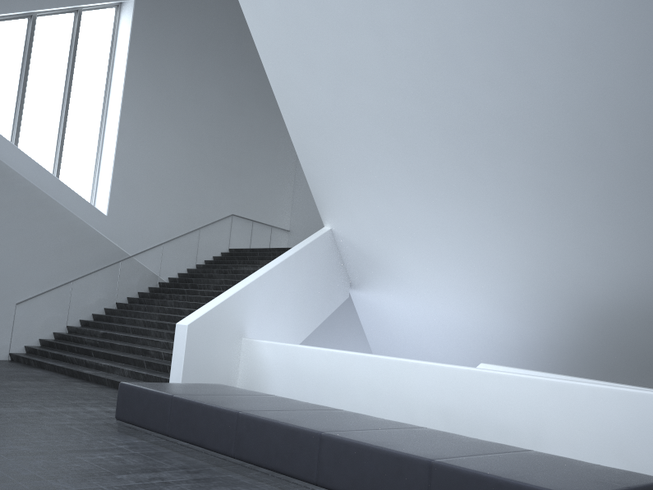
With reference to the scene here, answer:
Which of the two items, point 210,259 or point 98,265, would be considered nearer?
point 98,265

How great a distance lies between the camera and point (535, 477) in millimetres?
5053

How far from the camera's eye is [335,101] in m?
13.1

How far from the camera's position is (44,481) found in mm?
5863

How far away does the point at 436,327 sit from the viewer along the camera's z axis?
1679cm

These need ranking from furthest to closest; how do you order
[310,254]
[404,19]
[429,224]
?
[310,254] > [429,224] > [404,19]

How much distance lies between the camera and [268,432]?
6.60 m

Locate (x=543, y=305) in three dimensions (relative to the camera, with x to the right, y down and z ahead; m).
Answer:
(3.87, 1.08, 13.09)

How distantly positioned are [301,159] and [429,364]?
674 cm

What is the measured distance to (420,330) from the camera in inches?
690

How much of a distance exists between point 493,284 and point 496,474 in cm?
901

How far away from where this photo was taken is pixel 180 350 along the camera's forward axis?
37.6ft

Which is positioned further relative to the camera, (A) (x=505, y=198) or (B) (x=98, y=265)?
(B) (x=98, y=265)

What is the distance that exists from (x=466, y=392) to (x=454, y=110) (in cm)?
420

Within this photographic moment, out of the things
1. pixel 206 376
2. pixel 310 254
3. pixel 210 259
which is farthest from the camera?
pixel 210 259

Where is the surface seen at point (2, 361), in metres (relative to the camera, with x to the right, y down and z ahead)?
(-7.07, 2.54, 15.77)

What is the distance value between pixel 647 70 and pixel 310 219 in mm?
17652

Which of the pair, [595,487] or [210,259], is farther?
[210,259]

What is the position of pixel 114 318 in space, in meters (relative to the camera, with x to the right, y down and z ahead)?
(-5.11, 1.78, 17.49)

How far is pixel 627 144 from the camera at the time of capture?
30.1 ft

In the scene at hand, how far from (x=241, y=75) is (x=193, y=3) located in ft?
9.52

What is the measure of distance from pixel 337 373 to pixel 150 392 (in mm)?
3909

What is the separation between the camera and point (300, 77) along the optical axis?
43.6 ft
